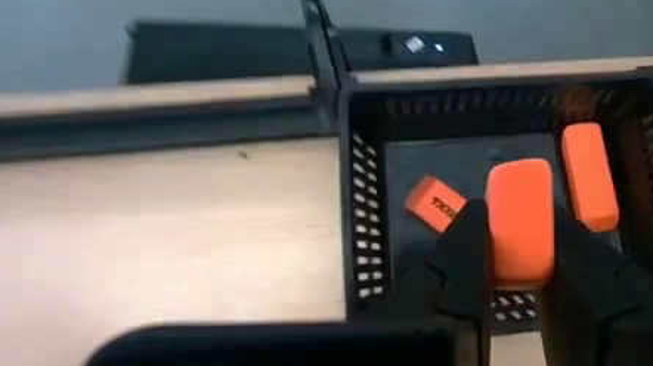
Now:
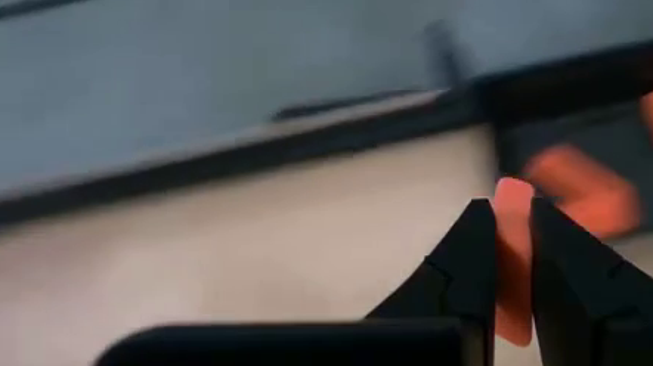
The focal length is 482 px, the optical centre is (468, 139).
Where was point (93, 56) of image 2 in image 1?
out of view
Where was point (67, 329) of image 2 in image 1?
out of view
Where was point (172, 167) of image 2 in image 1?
out of view
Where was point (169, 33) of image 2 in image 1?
out of view
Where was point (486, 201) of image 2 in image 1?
on the gripper
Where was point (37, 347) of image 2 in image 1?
out of view
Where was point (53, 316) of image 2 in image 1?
out of view
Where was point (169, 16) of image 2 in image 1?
out of view
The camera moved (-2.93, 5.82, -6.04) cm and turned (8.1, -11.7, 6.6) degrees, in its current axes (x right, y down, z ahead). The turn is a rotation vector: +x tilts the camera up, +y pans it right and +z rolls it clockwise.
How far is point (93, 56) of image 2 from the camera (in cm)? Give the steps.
In image 1: out of view, so can't triangulate
Estimated depth ≈ 151.6 cm
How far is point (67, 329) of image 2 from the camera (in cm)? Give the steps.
In image 1: out of view, so can't triangulate
Estimated depth ≈ 30.8 cm
